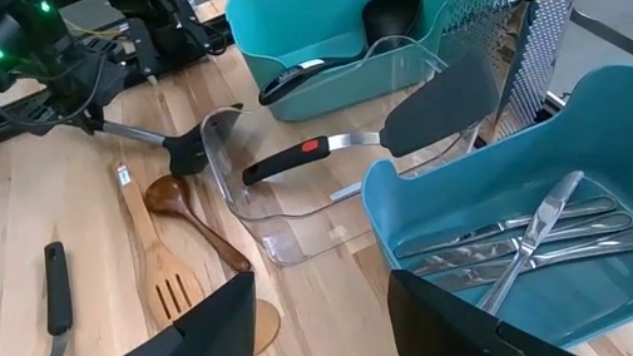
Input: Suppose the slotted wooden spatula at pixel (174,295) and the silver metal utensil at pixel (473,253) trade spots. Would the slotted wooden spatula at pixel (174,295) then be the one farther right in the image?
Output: yes
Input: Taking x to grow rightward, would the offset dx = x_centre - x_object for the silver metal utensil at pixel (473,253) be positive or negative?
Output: negative
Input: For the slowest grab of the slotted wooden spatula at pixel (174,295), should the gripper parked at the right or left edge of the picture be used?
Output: right
